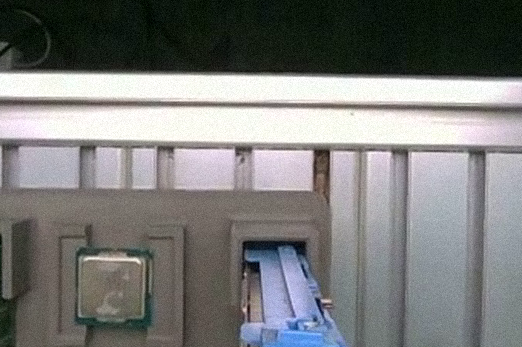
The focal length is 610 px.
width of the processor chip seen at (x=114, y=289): 4 cm
